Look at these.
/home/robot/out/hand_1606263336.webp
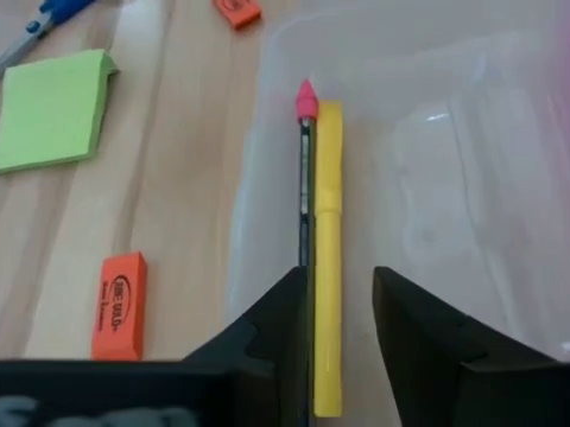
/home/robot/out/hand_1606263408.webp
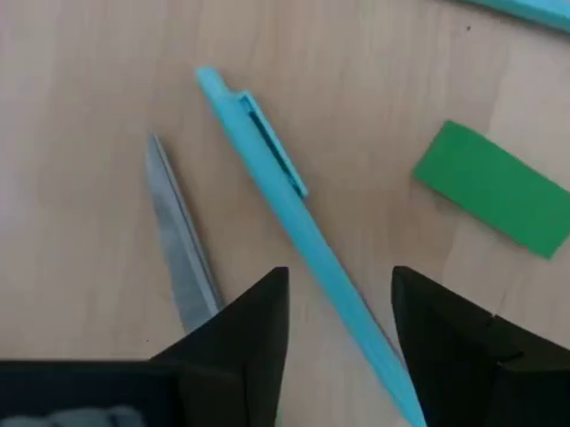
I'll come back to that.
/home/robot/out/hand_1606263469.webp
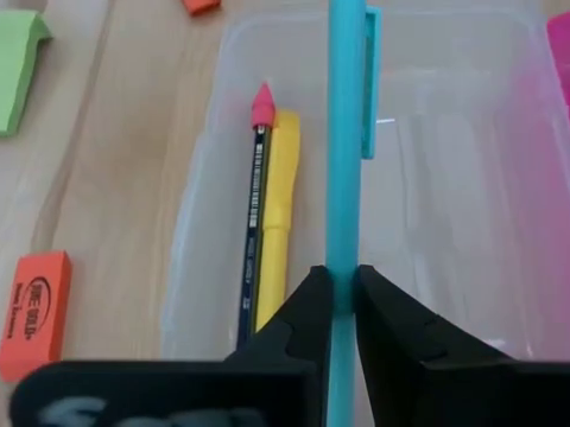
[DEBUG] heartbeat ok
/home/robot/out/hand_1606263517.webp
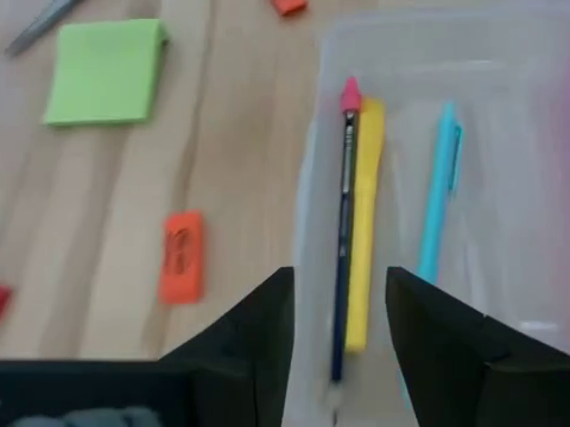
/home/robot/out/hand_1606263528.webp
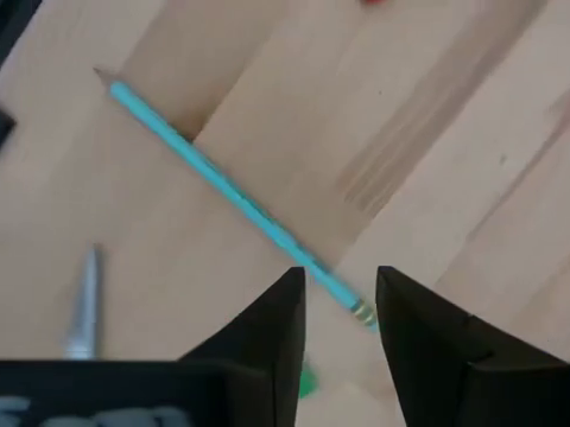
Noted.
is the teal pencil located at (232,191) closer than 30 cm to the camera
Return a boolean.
true

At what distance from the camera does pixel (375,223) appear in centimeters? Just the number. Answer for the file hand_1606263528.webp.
19.5

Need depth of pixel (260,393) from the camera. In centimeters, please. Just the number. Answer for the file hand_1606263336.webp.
4.6

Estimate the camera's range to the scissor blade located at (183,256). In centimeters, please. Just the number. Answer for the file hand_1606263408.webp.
13.1

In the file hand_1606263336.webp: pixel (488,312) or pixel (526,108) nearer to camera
pixel (488,312)

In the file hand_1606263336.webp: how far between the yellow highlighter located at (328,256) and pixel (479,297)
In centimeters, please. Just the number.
5.7

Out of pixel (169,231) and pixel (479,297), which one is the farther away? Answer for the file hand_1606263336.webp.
pixel (169,231)

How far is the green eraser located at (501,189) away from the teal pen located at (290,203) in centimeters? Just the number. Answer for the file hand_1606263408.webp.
6.4

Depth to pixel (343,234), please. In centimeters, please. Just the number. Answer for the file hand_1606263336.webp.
16.4

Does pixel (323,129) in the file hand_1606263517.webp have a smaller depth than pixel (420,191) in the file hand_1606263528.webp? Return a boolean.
false

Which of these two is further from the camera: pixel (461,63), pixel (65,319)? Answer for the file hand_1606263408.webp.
pixel (65,319)

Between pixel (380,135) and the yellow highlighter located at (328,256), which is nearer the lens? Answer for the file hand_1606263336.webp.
yellow highlighter located at (328,256)

